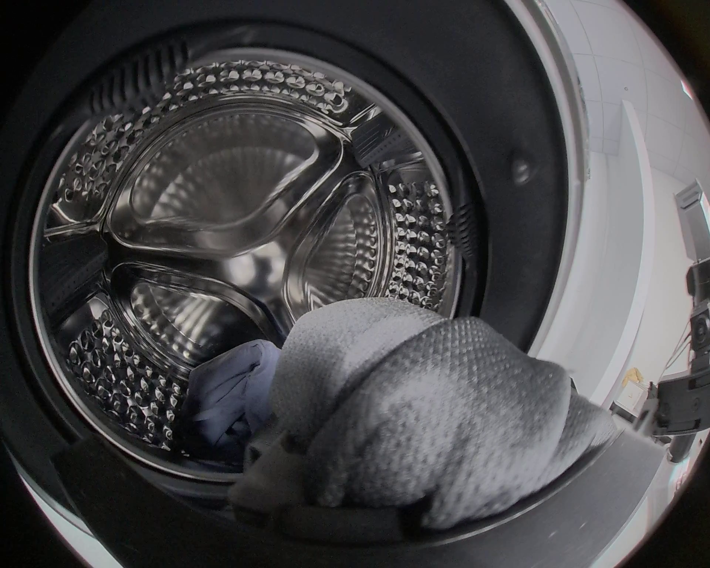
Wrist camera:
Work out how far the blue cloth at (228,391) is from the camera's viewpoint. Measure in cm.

20.1 cm or so.

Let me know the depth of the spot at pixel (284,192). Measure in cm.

The depth is 25.3 cm.

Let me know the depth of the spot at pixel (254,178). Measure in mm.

About 228 mm.

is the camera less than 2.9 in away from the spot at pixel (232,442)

no

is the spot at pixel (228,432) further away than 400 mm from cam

no

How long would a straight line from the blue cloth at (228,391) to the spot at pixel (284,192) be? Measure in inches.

Around 11.2 in.

